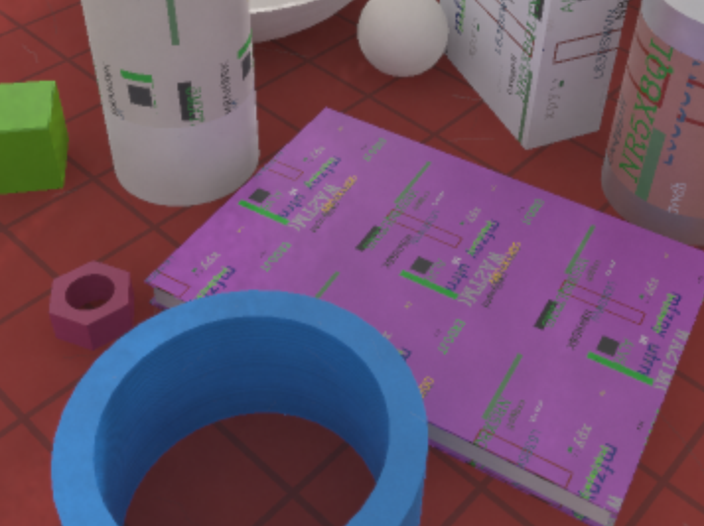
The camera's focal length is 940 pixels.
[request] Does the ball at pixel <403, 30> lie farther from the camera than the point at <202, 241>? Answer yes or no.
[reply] Yes
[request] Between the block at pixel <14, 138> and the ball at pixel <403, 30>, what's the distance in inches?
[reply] 6.6 inches
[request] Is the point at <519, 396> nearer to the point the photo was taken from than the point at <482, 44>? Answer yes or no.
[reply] Yes
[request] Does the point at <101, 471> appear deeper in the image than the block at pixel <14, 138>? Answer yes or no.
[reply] No
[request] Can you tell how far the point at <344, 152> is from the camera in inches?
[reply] 15.3 inches
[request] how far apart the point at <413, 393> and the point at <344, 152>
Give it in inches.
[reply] 5.9 inches
